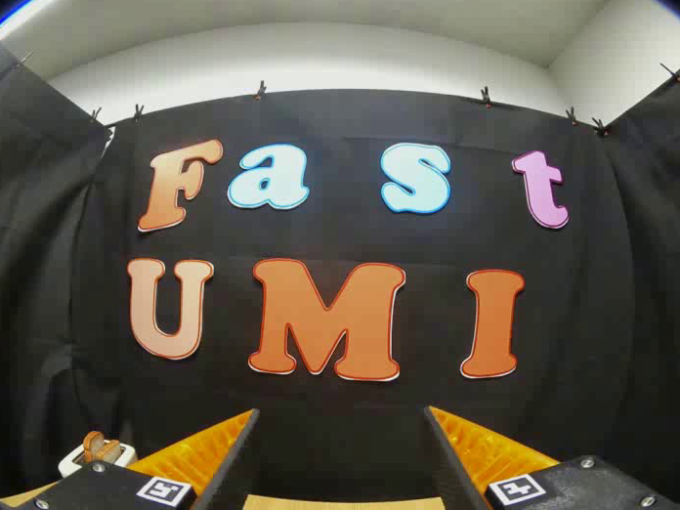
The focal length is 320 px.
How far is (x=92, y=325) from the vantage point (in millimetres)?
789

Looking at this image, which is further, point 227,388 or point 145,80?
point 145,80

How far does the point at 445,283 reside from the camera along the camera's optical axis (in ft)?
2.59

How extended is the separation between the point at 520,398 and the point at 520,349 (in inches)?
6.26

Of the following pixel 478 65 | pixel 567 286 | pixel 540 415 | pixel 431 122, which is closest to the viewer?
pixel 540 415

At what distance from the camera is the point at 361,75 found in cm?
108.1

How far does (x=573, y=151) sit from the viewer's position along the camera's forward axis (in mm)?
918

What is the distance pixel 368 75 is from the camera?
1.08 m

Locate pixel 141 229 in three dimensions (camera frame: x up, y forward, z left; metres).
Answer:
(0.109, 0.894, 0.641)

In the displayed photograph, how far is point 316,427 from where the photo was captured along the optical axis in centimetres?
68.3

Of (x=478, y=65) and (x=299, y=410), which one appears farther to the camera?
(x=478, y=65)

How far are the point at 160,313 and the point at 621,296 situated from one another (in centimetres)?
144.0

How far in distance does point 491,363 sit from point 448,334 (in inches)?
6.12

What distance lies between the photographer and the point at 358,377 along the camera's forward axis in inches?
28.40

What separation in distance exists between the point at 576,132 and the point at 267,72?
4.247 feet

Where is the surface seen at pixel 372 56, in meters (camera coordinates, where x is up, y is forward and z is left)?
(0.986, 1.120, -0.132)

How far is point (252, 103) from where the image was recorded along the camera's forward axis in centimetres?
103.8
